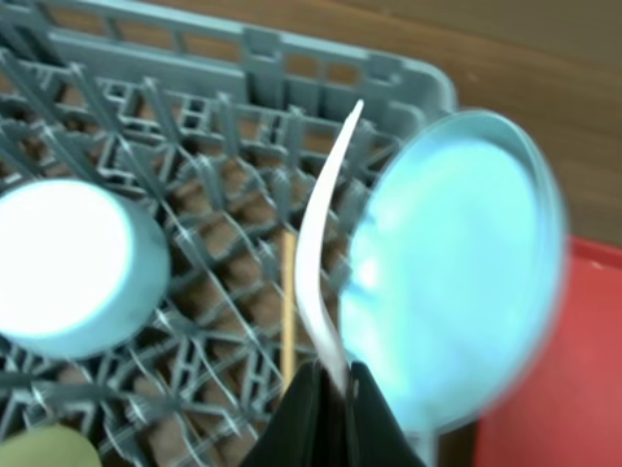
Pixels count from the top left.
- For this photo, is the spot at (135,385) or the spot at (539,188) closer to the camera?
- The spot at (539,188).
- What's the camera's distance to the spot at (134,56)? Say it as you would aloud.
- Thirty-six centimetres.
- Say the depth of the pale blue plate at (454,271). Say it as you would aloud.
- Twenty-five centimetres.
